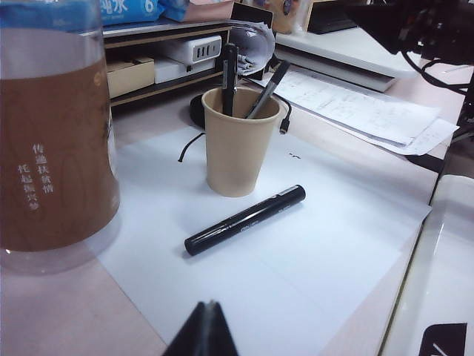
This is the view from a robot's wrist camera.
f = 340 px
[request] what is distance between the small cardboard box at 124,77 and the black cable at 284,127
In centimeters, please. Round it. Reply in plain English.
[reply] Around 23 cm, point to point.
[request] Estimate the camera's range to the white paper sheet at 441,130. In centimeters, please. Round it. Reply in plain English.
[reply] 56 cm from the camera.
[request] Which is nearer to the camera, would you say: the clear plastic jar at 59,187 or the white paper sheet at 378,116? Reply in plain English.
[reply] The clear plastic jar is in front.
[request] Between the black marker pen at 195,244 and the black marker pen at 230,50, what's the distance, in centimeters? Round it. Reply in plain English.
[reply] Close to 16 cm.
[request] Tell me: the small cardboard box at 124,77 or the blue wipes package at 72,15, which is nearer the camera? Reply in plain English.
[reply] The closer one is the blue wipes package.
